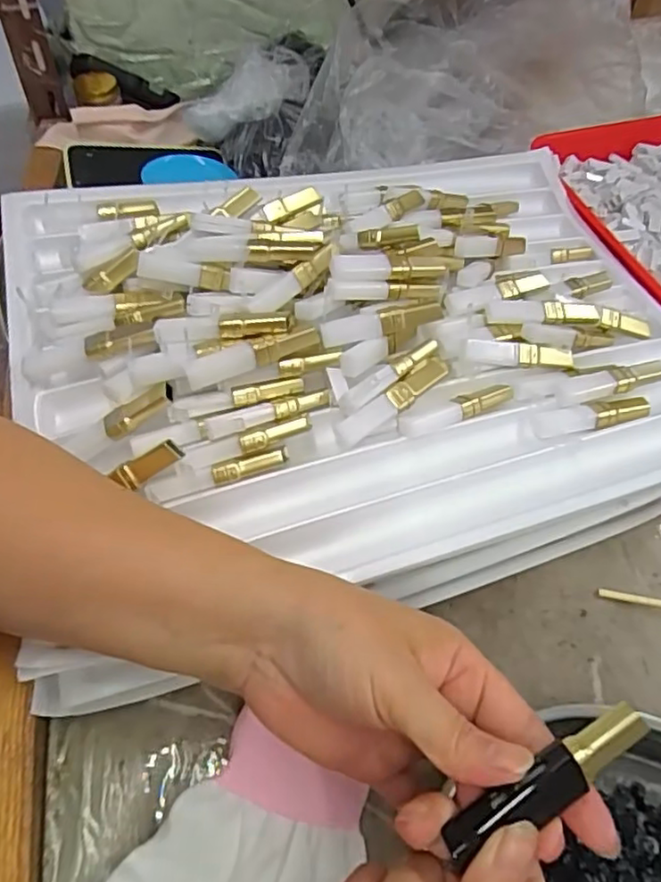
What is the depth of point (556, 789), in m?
0.22
